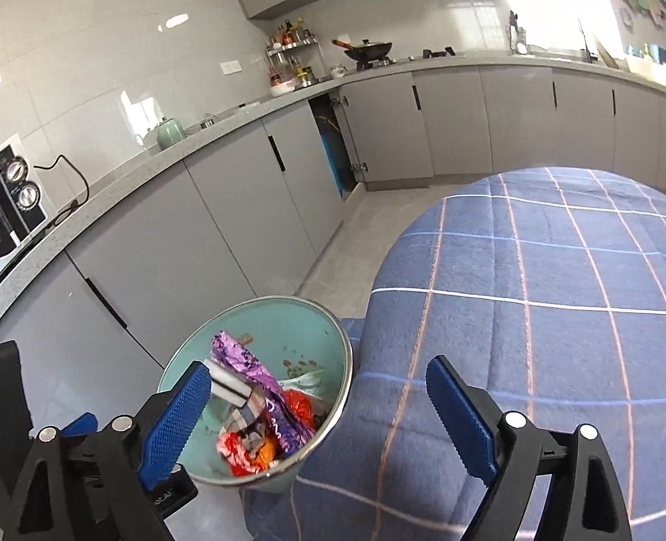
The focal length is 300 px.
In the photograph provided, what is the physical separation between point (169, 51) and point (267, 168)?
39.31 inches

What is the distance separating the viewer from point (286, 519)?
0.20 m

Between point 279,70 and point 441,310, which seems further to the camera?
point 279,70

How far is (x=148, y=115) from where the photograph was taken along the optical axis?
104.4 centimetres

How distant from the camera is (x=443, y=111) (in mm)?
1404

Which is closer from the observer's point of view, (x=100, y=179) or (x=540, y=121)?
(x=100, y=179)

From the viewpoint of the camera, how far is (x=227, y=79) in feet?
4.74

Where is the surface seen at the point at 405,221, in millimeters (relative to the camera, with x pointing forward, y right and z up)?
(1540, 389, 261)

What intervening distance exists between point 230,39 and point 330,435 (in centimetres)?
213.1

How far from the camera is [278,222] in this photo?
3.526 feet

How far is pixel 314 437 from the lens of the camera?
19.4cm

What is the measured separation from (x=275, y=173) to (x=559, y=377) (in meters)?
1.06

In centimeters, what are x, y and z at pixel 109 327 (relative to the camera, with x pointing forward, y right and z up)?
(50.9, -49.1, -12.2)

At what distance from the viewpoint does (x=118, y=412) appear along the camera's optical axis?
0.50 metres

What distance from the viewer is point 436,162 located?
163.0cm

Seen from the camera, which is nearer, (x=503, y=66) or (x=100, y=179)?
(x=100, y=179)

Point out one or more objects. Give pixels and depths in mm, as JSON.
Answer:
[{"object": "purple wrapper", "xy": [243, 360], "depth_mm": 321}, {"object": "blue checked cloth", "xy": [559, 303], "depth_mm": 203}]

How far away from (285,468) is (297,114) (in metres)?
1.27
